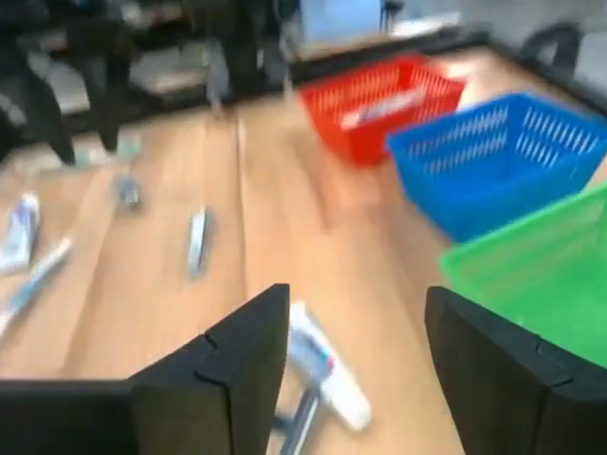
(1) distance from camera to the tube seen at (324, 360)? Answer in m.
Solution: 0.246 meters
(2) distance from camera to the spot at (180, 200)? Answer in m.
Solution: 0.443 meters
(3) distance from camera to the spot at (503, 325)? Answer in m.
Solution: 0.078 meters
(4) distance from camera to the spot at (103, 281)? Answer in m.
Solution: 0.367 meters
